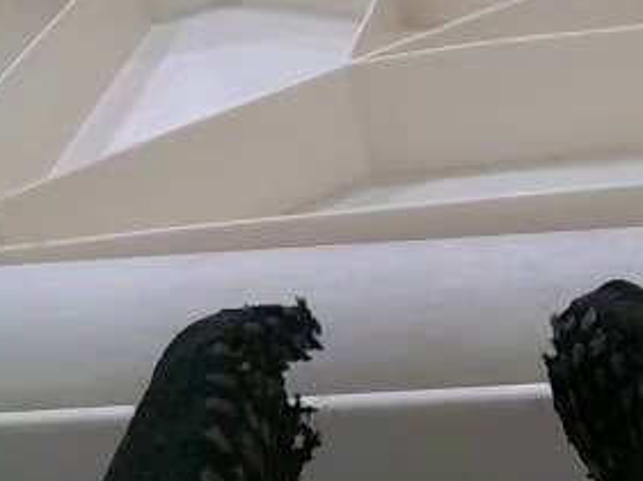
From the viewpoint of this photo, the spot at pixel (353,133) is 222 mm away.
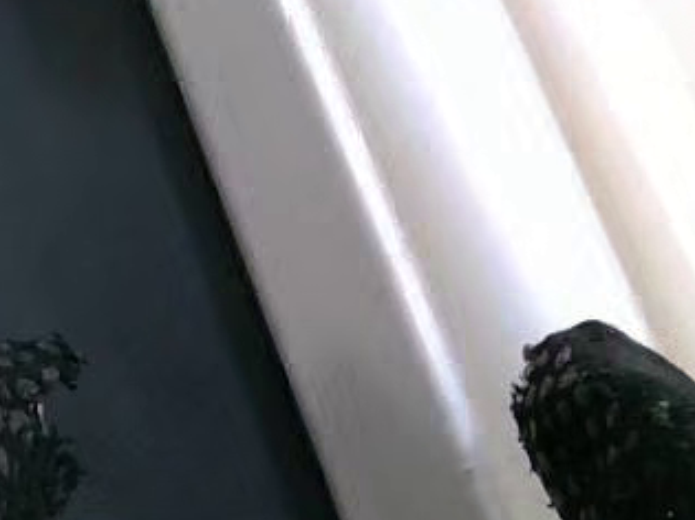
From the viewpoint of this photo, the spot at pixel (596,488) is 86 mm away.
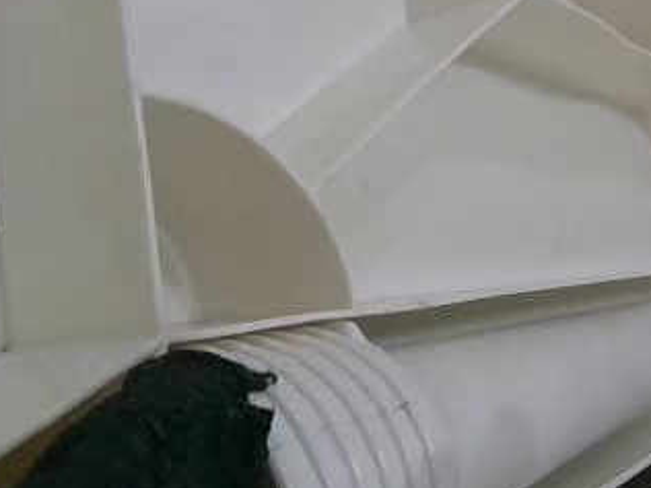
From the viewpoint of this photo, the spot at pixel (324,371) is 104 mm away.
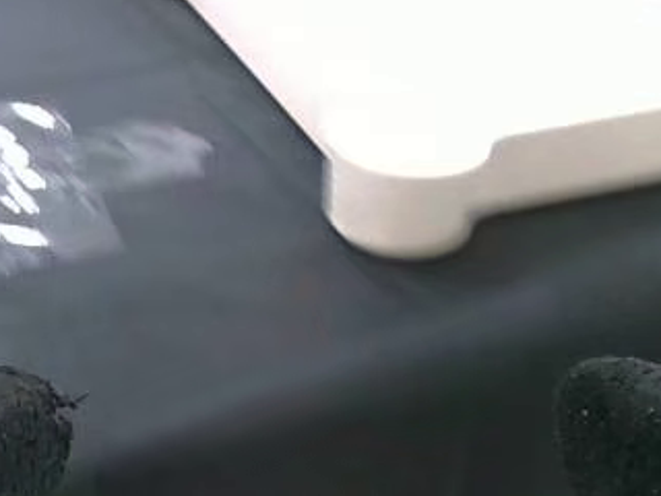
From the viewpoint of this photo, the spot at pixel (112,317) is 262 mm away.
